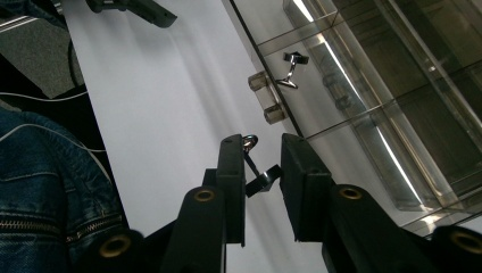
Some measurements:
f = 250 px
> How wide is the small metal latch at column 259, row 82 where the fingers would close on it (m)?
Somewhere near 0.012 m.
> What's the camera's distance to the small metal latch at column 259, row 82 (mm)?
161 mm from the camera.
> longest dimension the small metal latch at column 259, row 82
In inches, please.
It measures roughly 1.4 in.
